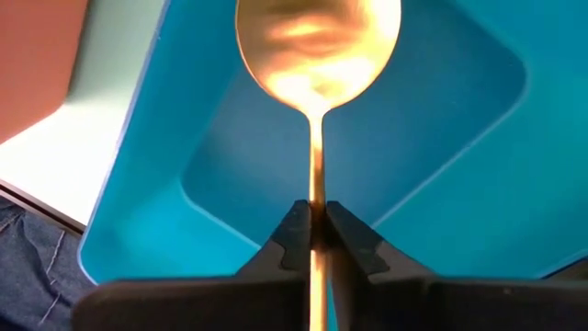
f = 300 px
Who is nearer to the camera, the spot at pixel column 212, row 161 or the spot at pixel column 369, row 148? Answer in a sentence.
Looking at the spot at pixel column 212, row 161 and the spot at pixel column 369, row 148, what sits nearer the lens is the spot at pixel column 369, row 148.
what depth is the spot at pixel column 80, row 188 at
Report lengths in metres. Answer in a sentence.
The spot at pixel column 80, row 188 appears at a camera distance of 0.209 meters.
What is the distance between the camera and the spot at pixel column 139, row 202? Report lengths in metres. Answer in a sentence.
By my estimate, the spot at pixel column 139, row 202 is 0.158 meters from the camera.
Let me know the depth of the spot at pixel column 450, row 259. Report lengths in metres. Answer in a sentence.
By my estimate, the spot at pixel column 450, row 259 is 0.165 meters from the camera.
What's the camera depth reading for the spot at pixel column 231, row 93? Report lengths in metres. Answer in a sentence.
The depth of the spot at pixel column 231, row 93 is 0.151 meters.
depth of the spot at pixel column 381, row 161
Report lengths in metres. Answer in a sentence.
Measured from the camera, the spot at pixel column 381, row 161 is 0.151 meters away.
